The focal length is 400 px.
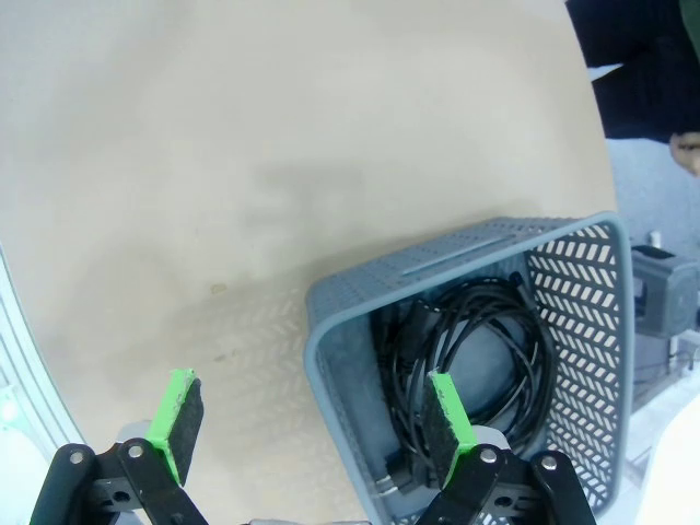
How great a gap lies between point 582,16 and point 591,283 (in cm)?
66.1

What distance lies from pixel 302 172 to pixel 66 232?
0.669ft

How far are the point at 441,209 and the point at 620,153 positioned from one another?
1.478 meters

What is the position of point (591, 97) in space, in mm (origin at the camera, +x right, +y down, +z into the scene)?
(251, -182, 332)

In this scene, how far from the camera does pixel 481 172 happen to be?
325 millimetres

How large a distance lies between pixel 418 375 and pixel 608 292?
158 mm

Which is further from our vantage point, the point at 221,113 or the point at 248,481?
the point at 248,481

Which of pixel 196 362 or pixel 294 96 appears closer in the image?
pixel 294 96

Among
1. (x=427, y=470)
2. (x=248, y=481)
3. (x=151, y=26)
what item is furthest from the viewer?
(x=248, y=481)

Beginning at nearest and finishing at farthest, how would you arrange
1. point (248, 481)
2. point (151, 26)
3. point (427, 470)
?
1. point (151, 26)
2. point (427, 470)
3. point (248, 481)

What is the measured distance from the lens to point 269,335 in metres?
0.317

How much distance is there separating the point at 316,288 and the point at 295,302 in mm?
24

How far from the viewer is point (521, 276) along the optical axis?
0.343 metres

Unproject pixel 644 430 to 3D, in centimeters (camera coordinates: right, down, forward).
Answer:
(143.2, 76.2, 144.5)

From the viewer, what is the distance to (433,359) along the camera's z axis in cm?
28.7

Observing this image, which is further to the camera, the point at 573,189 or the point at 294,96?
the point at 573,189

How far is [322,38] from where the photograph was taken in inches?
11.03

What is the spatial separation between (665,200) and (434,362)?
1806mm

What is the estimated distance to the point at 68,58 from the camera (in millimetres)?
240

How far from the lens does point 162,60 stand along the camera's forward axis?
0.260 m

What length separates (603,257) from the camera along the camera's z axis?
24.6 centimetres

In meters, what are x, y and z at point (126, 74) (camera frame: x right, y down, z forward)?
(-0.178, -0.159, 0.256)

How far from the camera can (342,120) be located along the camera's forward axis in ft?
0.971
